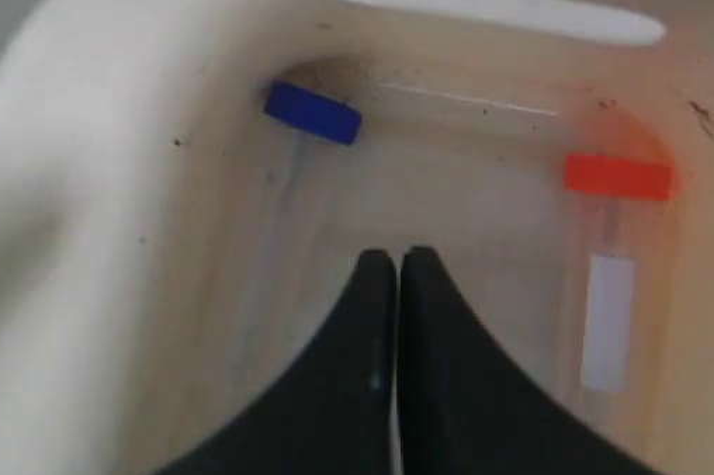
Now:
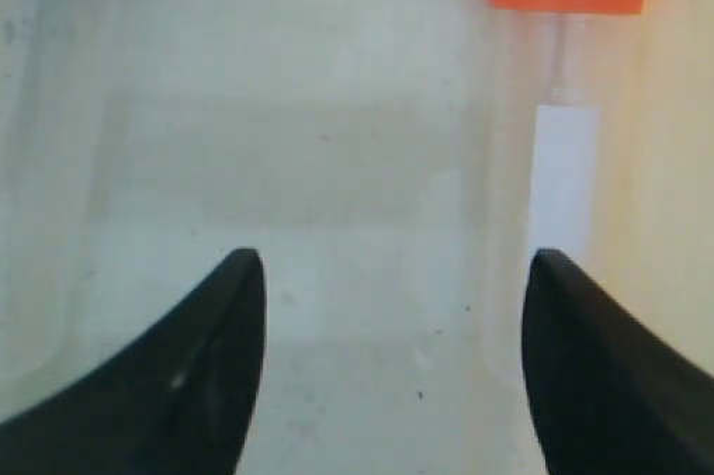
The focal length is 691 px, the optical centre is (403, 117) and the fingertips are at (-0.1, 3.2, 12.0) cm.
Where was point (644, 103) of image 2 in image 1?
[671, 262]
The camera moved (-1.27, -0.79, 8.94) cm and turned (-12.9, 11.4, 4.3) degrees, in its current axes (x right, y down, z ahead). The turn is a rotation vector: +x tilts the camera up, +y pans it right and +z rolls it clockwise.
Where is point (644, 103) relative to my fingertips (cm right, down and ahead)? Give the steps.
Same point in image 1: (671, 262)
Lens distortion: small
Without the rotation = (671, 262) rotated by (12.9, -11.4, -4.3) degrees = (522, 87)
Disparity in x = 522 − 644 = -122 px
Pixels from centre = 522 − 403 = 119 px
Depth = (focal length × move right − pixels from centre × move ahead) ÷ disparity = (691 × (-1.27) − 119 × 8.94) ÷ (-122) = (-877.57 − 1063.86) ÷ (-122) = -1941.43 ÷ (-122) = 15.9 cm
Right of the camera = (x − centre x) × depth ÷ focal length = (644 − 403) × 15.9 ÷ 691 = 5.5 cm
Down from the camera = (y − centre y) × depth ÷ focal length = (103 − 117) × 15.9 ÷ 691 = -0.3 cm
Offset = (right, down, depth) − fingertips = (5.5, -0.3, 15.9) − (-0.1, 3.2, 12.0) = (5.6, -3.5, 3.9) cm
Between the fingers? no
